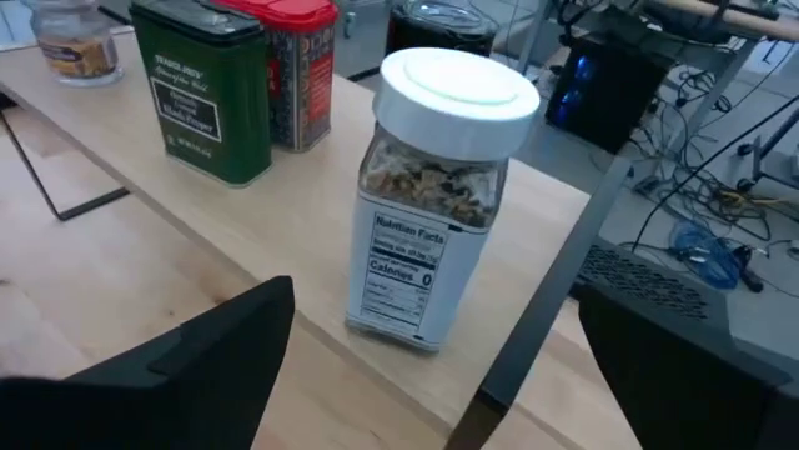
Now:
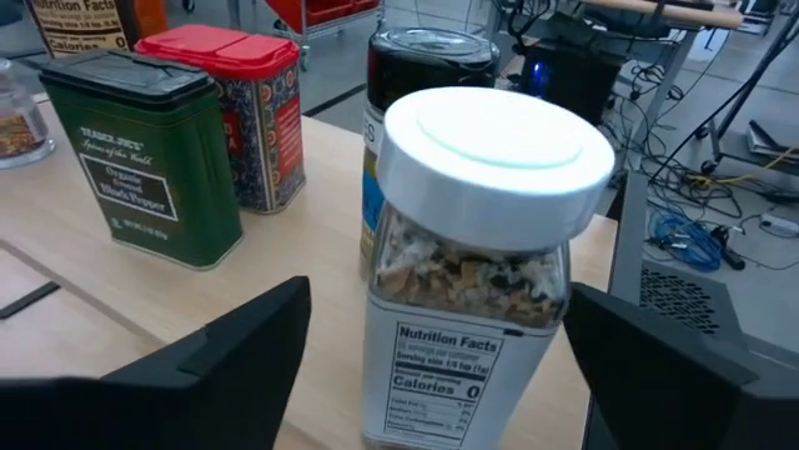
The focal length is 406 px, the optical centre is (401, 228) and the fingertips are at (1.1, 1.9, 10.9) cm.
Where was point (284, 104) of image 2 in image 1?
[318, 57]
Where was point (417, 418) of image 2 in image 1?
[386, 301]
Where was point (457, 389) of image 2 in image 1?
[415, 276]
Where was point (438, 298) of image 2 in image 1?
[405, 196]
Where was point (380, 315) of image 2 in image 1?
[363, 206]
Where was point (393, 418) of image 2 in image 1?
[368, 300]
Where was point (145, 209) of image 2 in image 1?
[196, 129]
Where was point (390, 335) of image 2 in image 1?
[369, 223]
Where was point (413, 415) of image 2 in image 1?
[383, 299]
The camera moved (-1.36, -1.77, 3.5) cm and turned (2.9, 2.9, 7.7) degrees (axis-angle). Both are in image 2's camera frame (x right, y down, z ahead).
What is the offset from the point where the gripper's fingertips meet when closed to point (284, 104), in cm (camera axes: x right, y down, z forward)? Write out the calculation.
Same point in image 1: (318, 57)
Lens distortion: small
Without the rotation = (318, 57) rotated by (-2.9, -2.9, -7.7) degrees = (277, 92)
Parallax in y = 92 − 104 = -12 px
Pixels from centre = 92 − 228 = -136 px
Depth = (focal length × move down − pixels from centre × move ahead) ÷ parallax = (406 × (-1.77) − (-136) × 3.5) ÷ (-12) = (-718.62 − (-476)) ÷ (-12) = -242.62 ÷ (-12) = 20.2 cm
Right of the camera = (x − centre x) × depth ÷ focal length = (284 − 401) × 20.2 ÷ 406 = -5.8 cm
Down from the camera = (y − centre y) × depth ÷ focal length = (104 − 228) × 20.2 ÷ 406 = -6.2 cm
Offset = (right, down, depth) − fingertips = (-5.8, -6.2, 20.2) − (1.1, 1.9, 10.9) = (-6.9, -8.1, 9.3) cm
Between the fingers? no
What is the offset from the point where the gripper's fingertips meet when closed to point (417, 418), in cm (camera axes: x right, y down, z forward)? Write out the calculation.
Same point in image 1: (386, 301)
Lens distortion: small
Without the rotation = (386, 301) rotated by (-2.9, -2.9, -7.7) degrees = (377, 325)
Parallax in y = 325 − 418 = -93 px
Pixels from centre = 325 − 228 = 97 px
Depth = (focal length × move down − pixels from centre × move ahead) ÷ parallax = (406 × (-1.77) − 97 × 3.5) ÷ (-93) = (-718.62 − 339.5) ÷ (-93) = -1058.12 ÷ (-93) = 11.4 cm
Right of the camera = (x − centre x) × depth ÷ focal length = (417 − 401) × 11.4 ÷ 406 = 0.4 cm
Down from the camera = (y − centre y) × depth ÷ focal length = (418 − 228) × 11.4 ÷ 406 = 5.3 cm
Offset = (right, down, depth) − fingertips = (0.4, 5.3, 11.4) − (1.1, 1.9, 10.9) = (-0.7, 3.4, 0.5) cm
Between the fingers? no
